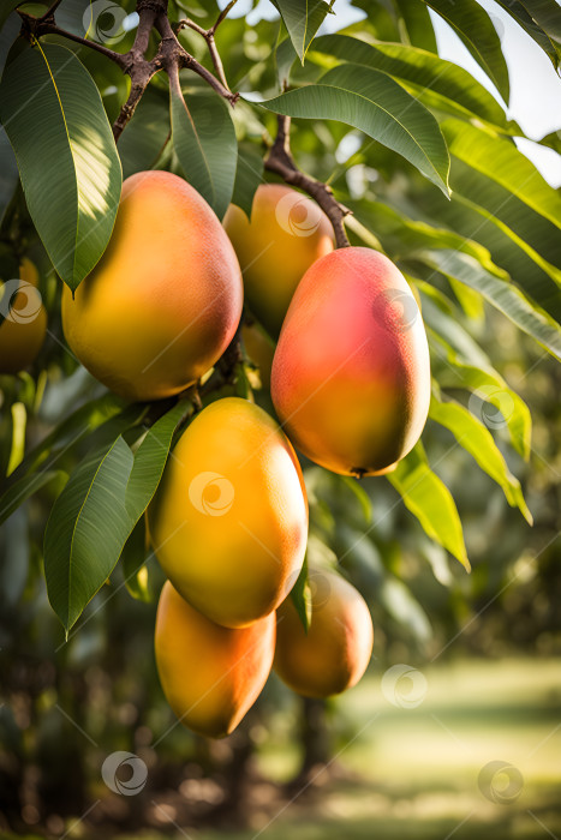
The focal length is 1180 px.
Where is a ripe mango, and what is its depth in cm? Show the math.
Pixel: (232, 515)
Edges: (230, 625), (232, 397)
Size in pixels = √((232 - 230)² + (625 - 397)²) = 228 px
Physical size ≈ 11.6 cm
Distance = focal length · physical size / size in pixels = 1180 · 11.6 / 228 = 60.0 cm
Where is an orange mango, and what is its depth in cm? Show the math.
Pixel: (353, 365)
Edges: (353, 247), (356, 475)
Size in pixels = √((356 - 353)² + (475 - 247)²) = 228 px
Physical size ≈ 11.7 cm
Distance = focal length · physical size / size in pixels = 1180 · 11.7 / 228 = 60.6 cm
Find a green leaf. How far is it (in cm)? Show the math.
Pixel: (100, 515)
Edges: (52, 604), (181, 402)
Size in pixels = √((181 - 52)² + (604 - 402)²) = 240 px
Physical size ≈ 12.0 cm
Distance = focal length · physical size / size in pixels = 1180 · 12.0 / 240 = 59.0 cm
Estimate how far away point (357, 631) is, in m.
0.75
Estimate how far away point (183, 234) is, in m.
0.60
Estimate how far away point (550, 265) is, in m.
0.70
